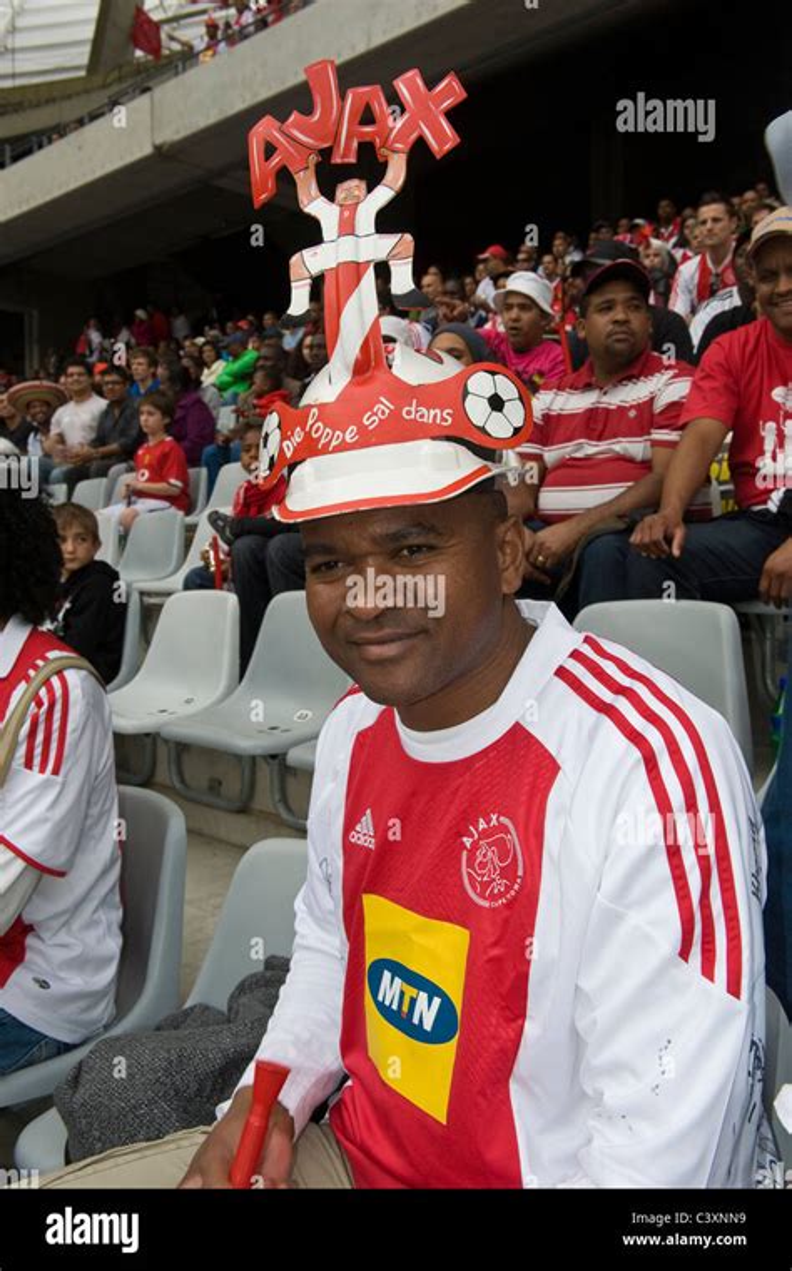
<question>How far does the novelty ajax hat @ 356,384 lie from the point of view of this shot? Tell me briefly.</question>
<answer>The camera is 1.24 m from the novelty ajax hat @ 356,384.</answer>
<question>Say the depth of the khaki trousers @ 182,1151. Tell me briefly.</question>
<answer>I'd estimate 1.36 m.</answer>
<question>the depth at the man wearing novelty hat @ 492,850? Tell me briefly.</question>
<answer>About 1.18 m.</answer>
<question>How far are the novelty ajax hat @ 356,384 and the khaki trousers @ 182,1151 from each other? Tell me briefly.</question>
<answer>Straight line: 0.71 m.</answer>
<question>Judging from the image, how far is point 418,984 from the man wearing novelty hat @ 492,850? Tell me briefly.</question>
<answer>I get 0.13 m.</answer>
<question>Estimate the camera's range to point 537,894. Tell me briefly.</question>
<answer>Around 1.14 m.</answer>
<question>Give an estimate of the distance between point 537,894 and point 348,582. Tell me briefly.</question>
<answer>The distance is about 0.31 m.</answer>
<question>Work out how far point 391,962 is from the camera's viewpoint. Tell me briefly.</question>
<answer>Estimated at 1.24 m.</answer>
